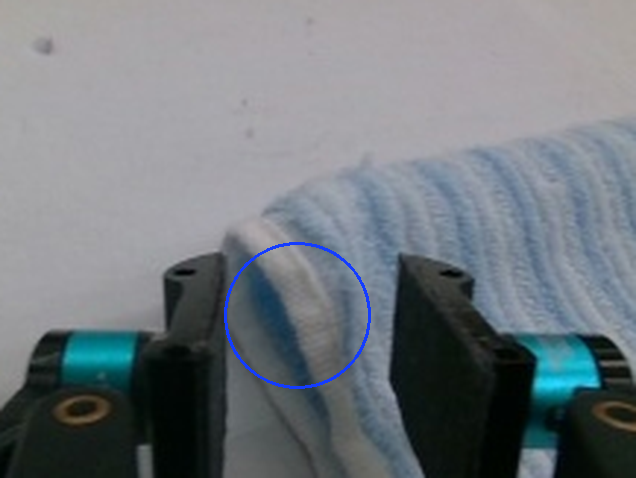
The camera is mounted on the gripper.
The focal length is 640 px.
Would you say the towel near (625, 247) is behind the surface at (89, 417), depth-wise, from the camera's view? yes
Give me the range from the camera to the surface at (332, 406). 103 mm
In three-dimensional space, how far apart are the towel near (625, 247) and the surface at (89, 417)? 150 mm
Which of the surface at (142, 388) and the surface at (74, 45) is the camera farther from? the surface at (74, 45)
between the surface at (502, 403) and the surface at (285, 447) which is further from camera the surface at (285, 447)
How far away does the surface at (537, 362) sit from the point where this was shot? 81 mm
